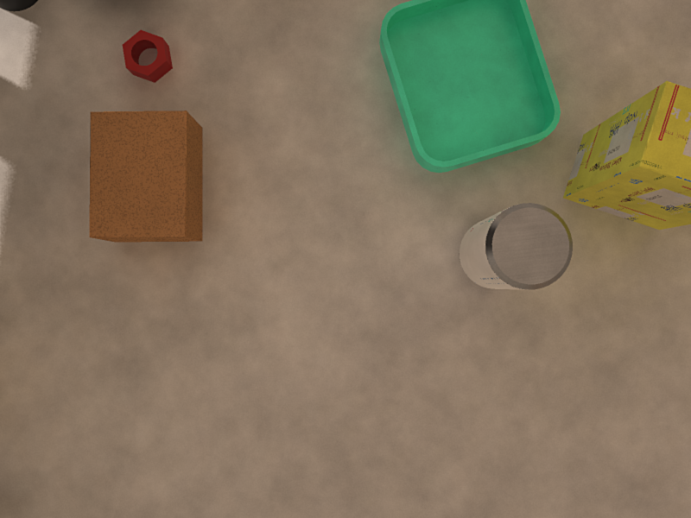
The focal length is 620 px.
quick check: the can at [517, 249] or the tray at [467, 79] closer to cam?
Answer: the can
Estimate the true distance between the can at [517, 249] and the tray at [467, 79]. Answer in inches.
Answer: 8.2 inches
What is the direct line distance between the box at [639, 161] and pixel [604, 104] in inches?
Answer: 7.1 inches
